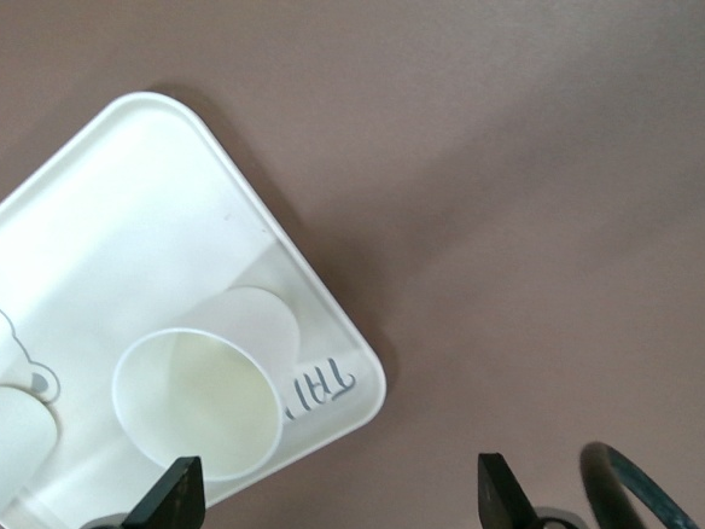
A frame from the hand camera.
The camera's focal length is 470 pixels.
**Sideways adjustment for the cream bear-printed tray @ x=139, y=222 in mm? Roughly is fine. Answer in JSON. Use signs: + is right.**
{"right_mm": -118}

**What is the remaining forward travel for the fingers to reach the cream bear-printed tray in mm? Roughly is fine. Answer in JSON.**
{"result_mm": 109}

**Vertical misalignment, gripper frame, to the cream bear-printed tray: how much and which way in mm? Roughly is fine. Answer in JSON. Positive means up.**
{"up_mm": 87}

